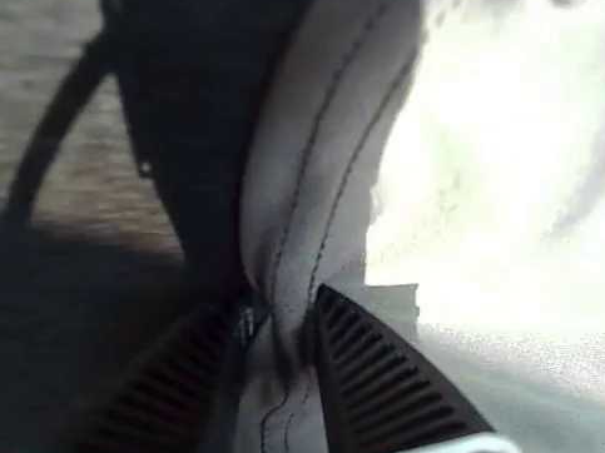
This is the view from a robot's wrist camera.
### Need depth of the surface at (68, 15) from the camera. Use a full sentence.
The surface at (68, 15) lies at roughly 3.0 in from the camera.

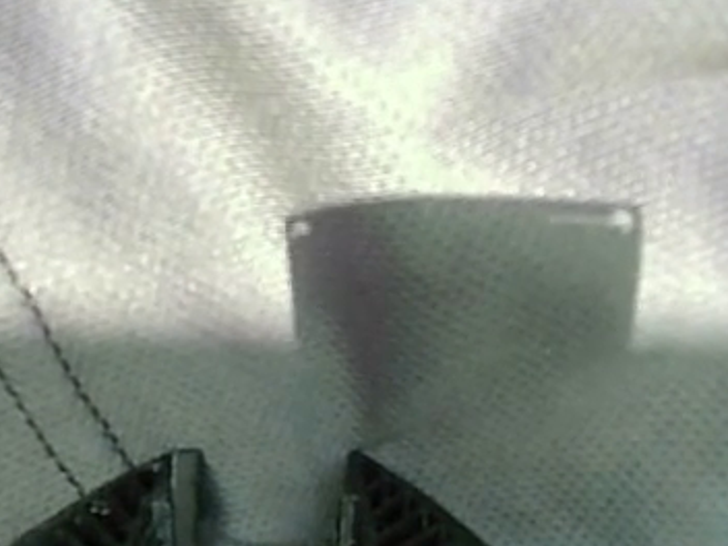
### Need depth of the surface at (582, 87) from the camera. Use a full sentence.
The surface at (582, 87) lies at roughly 5.2 in from the camera.

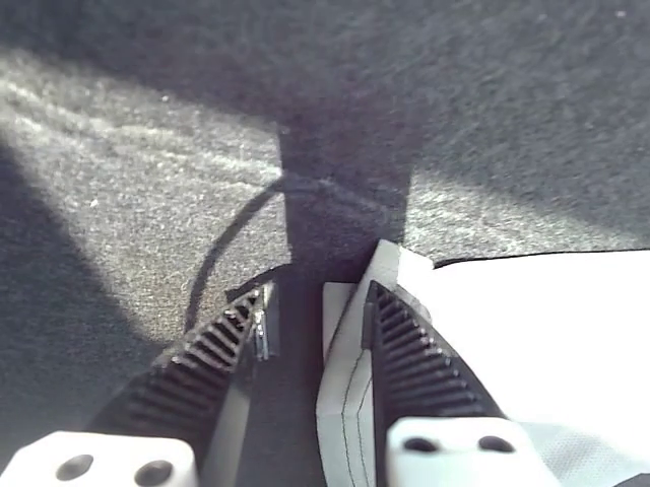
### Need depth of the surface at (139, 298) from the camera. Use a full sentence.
The surface at (139, 298) lies at roughly 6.1 in from the camera.

